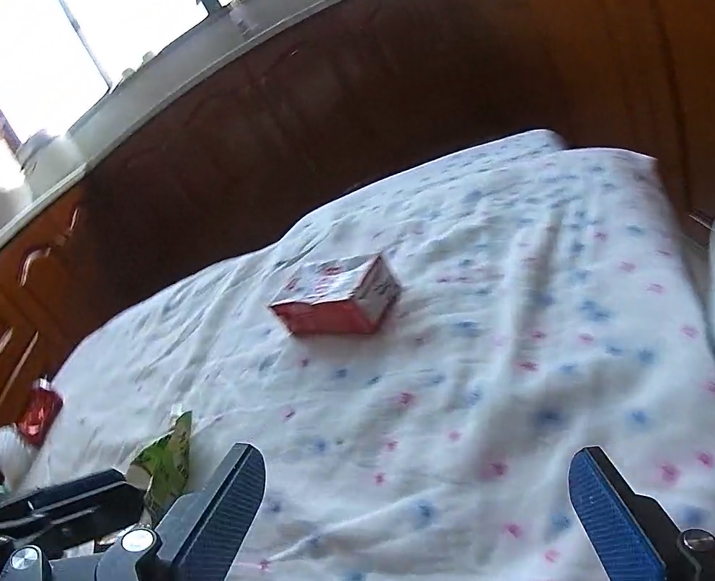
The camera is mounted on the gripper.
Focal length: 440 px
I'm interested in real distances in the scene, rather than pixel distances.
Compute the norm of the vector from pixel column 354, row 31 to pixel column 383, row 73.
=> About 0.184 m.
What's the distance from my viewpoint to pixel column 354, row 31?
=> About 1.309 m.
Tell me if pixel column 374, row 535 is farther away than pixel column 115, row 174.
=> No.
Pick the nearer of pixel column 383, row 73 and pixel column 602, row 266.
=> Pixel column 602, row 266.
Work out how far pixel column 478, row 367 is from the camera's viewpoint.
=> About 0.214 m.
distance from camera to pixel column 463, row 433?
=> About 0.189 m.
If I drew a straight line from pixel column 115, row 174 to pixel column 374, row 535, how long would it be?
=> About 1.655 m.
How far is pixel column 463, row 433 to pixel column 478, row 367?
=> About 0.038 m.
